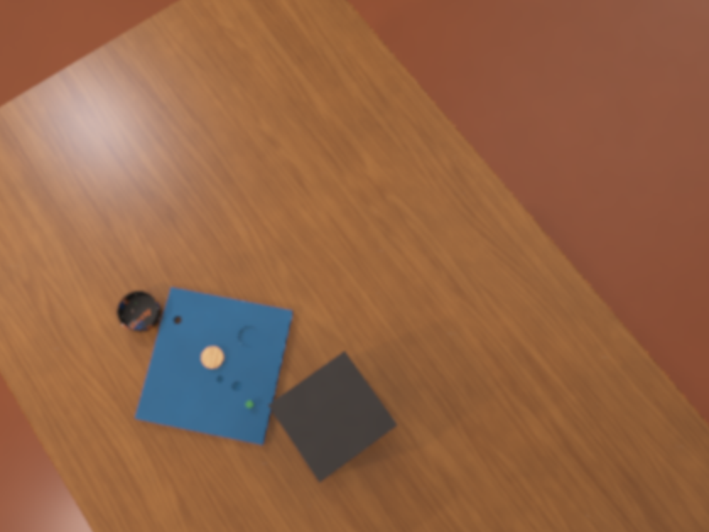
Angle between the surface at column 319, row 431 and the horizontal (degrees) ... 0°
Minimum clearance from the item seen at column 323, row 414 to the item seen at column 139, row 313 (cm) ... 21 cm
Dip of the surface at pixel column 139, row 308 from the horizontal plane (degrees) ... 1°
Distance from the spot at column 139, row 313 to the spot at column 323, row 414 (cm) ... 31 cm
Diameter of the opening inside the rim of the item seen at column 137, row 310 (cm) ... 5 cm
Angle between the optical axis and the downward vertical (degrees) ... 16°
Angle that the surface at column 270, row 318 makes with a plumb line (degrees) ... 90°
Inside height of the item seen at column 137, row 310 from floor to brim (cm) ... 2 cm
